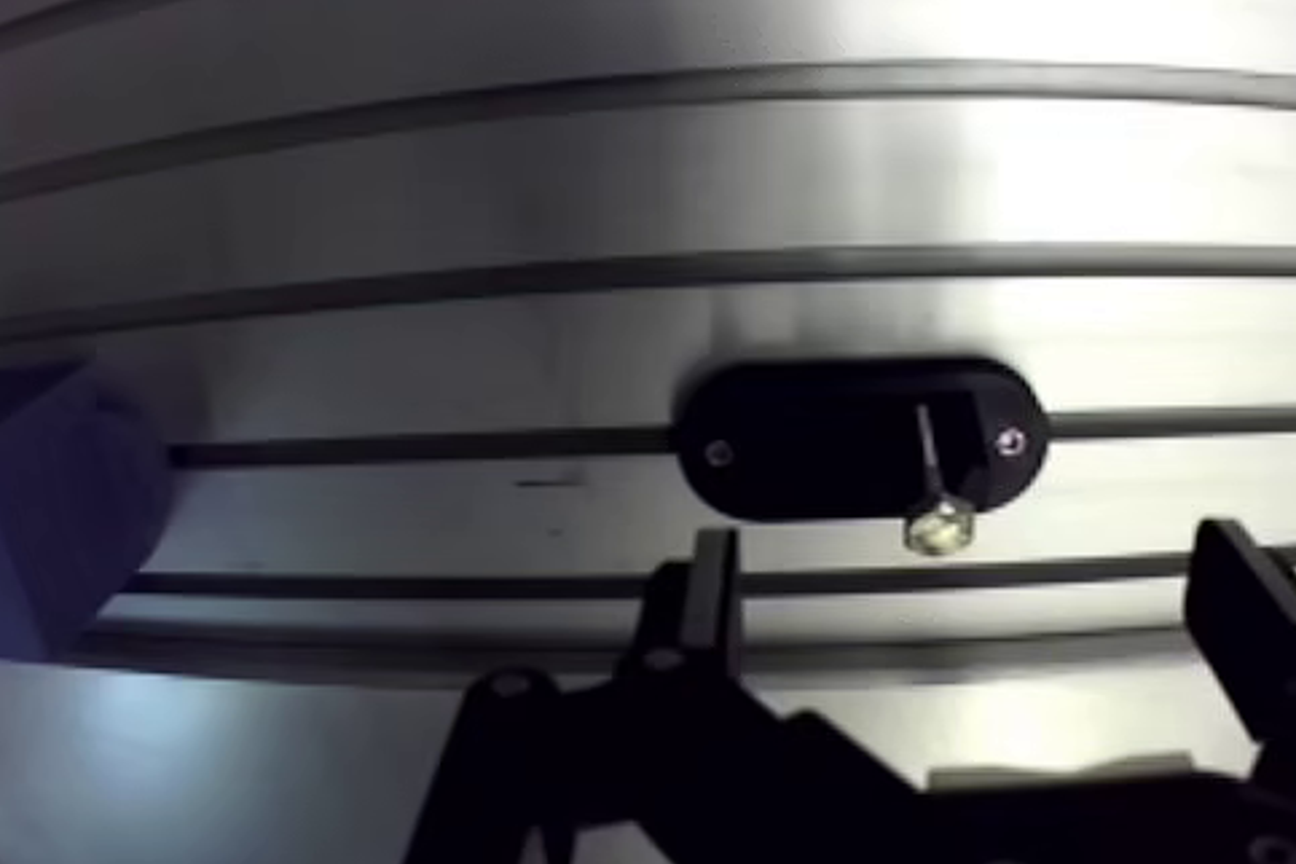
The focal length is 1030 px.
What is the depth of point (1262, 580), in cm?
14.3
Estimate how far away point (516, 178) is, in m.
0.266
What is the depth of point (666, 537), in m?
0.311
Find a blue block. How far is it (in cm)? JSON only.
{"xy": [9, 503], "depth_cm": 24.1}
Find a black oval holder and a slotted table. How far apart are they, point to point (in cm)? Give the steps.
Black oval holder: at (784, 441), depth ~ 28.2 cm
Slotted table: at (728, 191), depth ~ 26.8 cm
Difference in the image plane ~ 6.8 cm
Depth difference = 28.2 - 26.8 = 1.4 cm
Straight-line distance = sqrt(difference in the image plane**2 + depth difference**2) = sqrt(6.8**2 + 1.4**2) = 6.9 cm
